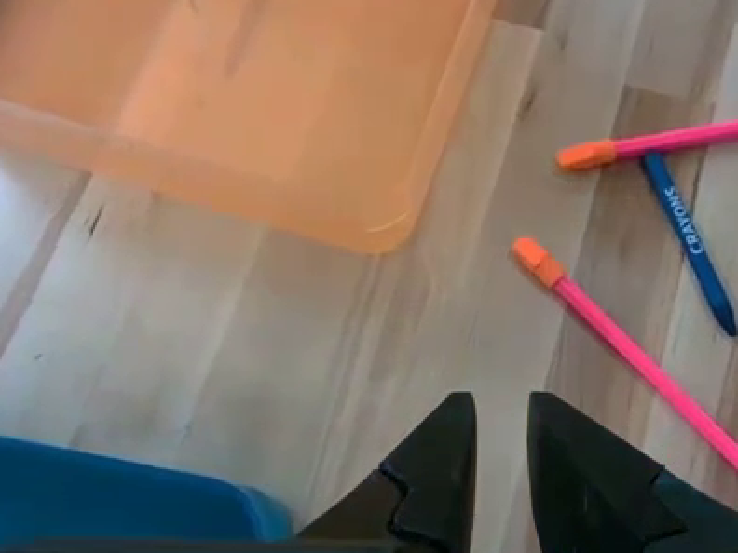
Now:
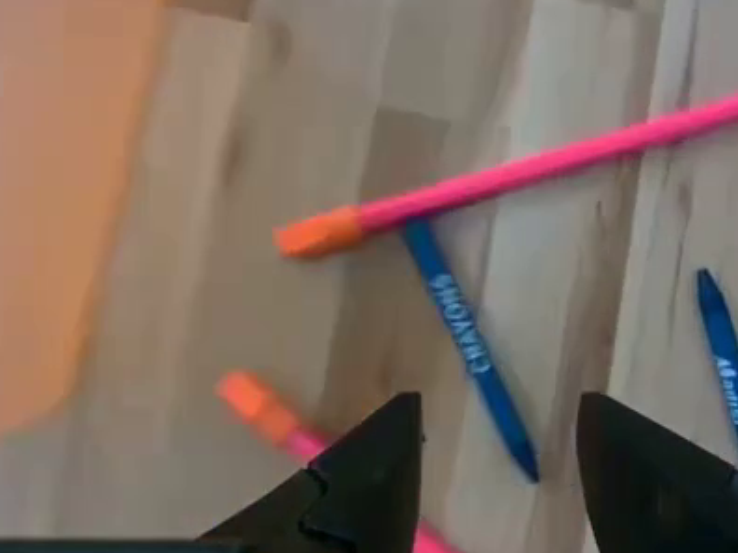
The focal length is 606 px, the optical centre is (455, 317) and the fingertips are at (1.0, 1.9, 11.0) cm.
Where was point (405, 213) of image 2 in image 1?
[646, 147]
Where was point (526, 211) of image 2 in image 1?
[727, 157]
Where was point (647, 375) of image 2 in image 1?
out of view
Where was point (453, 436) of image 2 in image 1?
[671, 297]
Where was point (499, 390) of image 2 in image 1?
[707, 268]
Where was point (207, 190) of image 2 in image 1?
[510, 123]
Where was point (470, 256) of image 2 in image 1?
[687, 180]
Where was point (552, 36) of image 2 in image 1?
out of view
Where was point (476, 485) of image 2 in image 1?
[687, 332]
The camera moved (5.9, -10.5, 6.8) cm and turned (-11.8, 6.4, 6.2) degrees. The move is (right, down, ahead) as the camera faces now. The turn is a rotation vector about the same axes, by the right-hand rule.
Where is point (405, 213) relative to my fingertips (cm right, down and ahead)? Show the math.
Same point in image 1: (646, 147)
Lens distortion: small
Without the rotation = (646, 147) rotated by (11.8, -6.4, -6.2) degrees = (560, -9)
Parallax in y = -9 - 213 = -222 px
Pixels from centre = -9 - 317 = -326 px
Depth = (focal length · move down - pixels from centre · move ahead) / parallax = (606 · (-10.5) - (-326) · 6.8) / (-222) = (-6363 - (-2216.8)) / (-222) = -4146.2 / (-222) = 18.7 cm
Right of the camera = (x - centre x) · depth / focal length = (405 - 455) · 18.7 / 606 = -1.5 cm
Down from the camera = (y - centre y) · depth / focal length = (213 - 317) · 18.7 / 606 = -3.2 cm
Offset = (right, down, depth) - fingertips = (-1.5, -3.2, 18.7) - (1.0, 1.9, 11.0) = (-2.5, -5.1, 7.7) cm
Is that point where the fingertips would close? no
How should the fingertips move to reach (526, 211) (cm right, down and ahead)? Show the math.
Same point in image 1: (727, 157)
Lens distortion: small
Without the rotation = (727, 157) rotated by (11.8, -6.4, -6.2) degrees = (642, -3)
Parallax in y = -3 - 211 = -214 px
Pixels from centre = -3 - 317 = -320 px
Depth = (focal length · move down - pixels from centre · move ahead) / parallax = (606 · (-10.5) - (-320) · 6.8) / (-214) = (-6363 - (-2176)) / (-214) = -4187 / (-214) = 19.6 cm
Right of the camera = (x - centre x) · depth / focal length = (526 - 455) · 19.6 / 606 = 2.3 cm
Down from the camera = (y - centre y) · depth / focal length = (211 - 317) · 19.6 / 606 = -3.4 cm
Offset = (right, down, depth) - fingertips = (2.3, -3.4, 19.6) - (1.0, 1.9, 11.0) = (1.3, -5.3, 8.6) cm
Is that point where the fingertips would close? no
